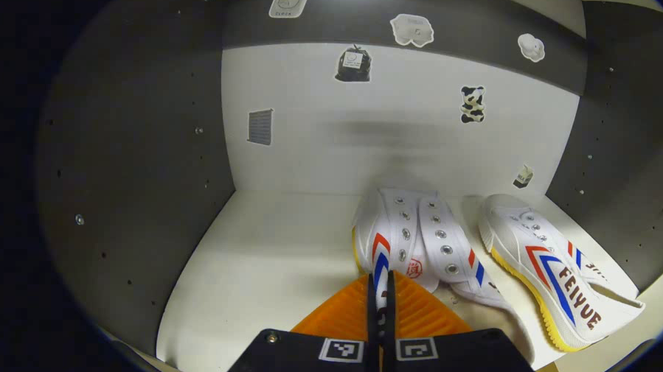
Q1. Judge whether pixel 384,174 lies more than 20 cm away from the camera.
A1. Yes

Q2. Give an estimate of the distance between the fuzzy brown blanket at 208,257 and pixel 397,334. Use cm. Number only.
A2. Not in the image

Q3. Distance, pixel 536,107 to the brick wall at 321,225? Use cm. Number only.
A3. No brick wall visible

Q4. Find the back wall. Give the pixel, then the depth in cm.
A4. 389,120, 23.9 cm

